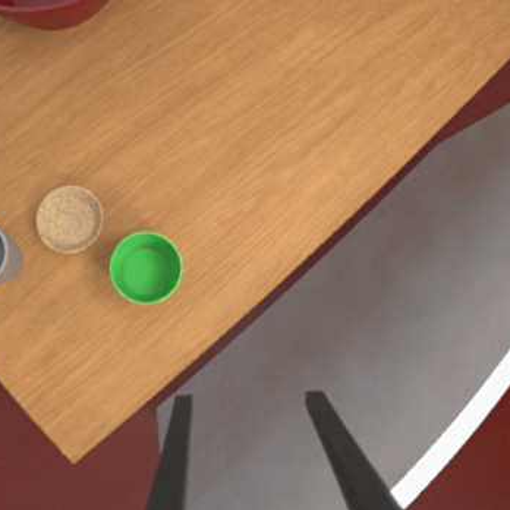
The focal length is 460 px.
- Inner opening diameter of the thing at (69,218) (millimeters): 55
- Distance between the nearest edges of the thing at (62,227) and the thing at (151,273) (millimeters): 25
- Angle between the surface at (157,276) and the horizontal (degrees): 0
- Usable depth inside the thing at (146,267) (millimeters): 41
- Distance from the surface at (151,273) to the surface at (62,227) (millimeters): 87
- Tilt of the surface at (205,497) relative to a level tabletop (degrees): 90
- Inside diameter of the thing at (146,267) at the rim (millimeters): 53
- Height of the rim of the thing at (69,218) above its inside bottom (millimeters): 10
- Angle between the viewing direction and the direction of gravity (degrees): 14
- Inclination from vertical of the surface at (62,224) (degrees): 90
